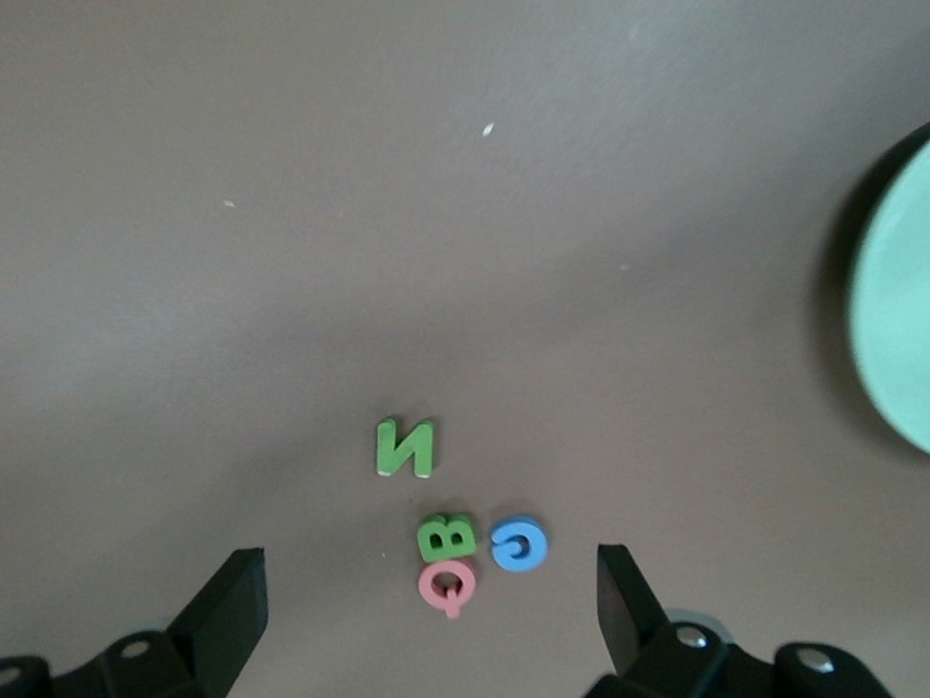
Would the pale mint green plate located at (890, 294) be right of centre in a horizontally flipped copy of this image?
No.

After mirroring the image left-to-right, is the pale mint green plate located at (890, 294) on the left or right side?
Left.

